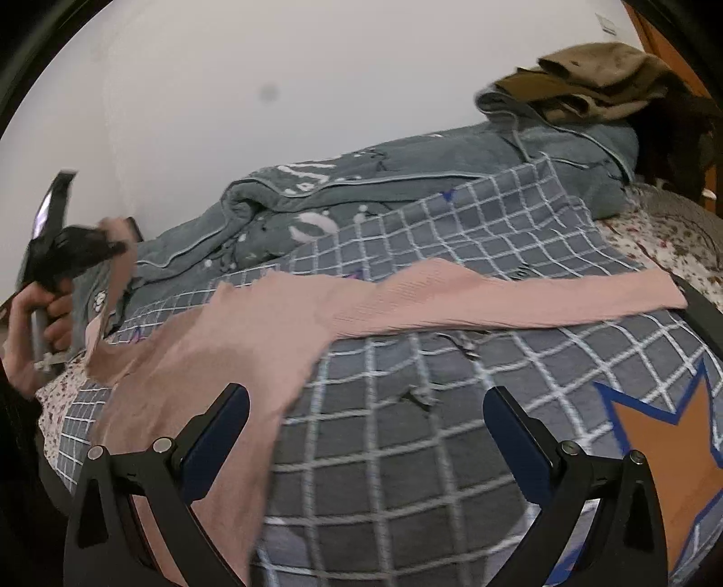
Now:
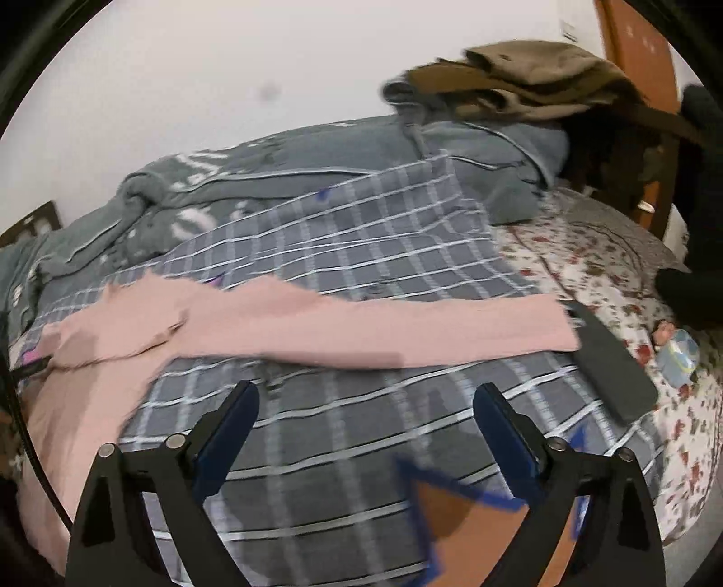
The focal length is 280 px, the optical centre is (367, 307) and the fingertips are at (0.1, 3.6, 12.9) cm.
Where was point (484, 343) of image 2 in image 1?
[623, 305]
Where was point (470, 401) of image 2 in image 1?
[633, 341]
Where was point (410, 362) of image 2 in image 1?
[578, 320]
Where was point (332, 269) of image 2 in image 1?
[479, 259]
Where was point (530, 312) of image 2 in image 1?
[649, 281]
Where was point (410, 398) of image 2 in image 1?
[590, 344]
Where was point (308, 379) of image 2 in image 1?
[501, 341]
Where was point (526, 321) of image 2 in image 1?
[647, 288]
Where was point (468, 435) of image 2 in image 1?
[638, 365]
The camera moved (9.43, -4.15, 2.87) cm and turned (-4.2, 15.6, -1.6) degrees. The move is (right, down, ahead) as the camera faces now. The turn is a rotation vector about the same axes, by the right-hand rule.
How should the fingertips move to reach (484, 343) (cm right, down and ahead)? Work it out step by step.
Same point in image 1: (623, 305)
Lens distortion: large, but it has little effect on this depth
Corrected for the turn = (623, 305) rotated by (4.2, -15.6, 1.6) degrees = (509, 291)
Disparity in y = 291 − 343 = -52 px
Pixels from centre = 291 − 307 = -16 px
Depth = (focal length × move down − pixels from centre × move ahead) / disparity = (280 × (-4.15) − (-16) × 2.87) / (-52) = (-1162 − (-45.92)) / (-52) = -1116.08 / (-52) = 21.5 cm
Right of the camera ≈ 9.7 cm
Down from the camera ≈ 2.9 cm
From the fingertips = (right, down, depth) − fingertips = (9.7, 2.9, 21.5) − (0.1, 3.6, 12.9) = (9.6, -0.7, 8.6) cm
Would closing now pinch that exact spot? no
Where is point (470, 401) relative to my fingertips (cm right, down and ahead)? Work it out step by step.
Same point in image 1: (633, 341)
Lens distortion: too large to triangulate
Estimated depth ≈ 17.0 cm
Right of the camera ≈ 6.9 cm
Down from the camera ≈ 6.3 cm
From the fingertips = (right, down, depth) − fingertips = (6.9, 6.3, 17.0) − (0.1, 3.6, 12.9) = (6.8, 2.7, 4.1) cm
Would closing now pinch that exact spot? no
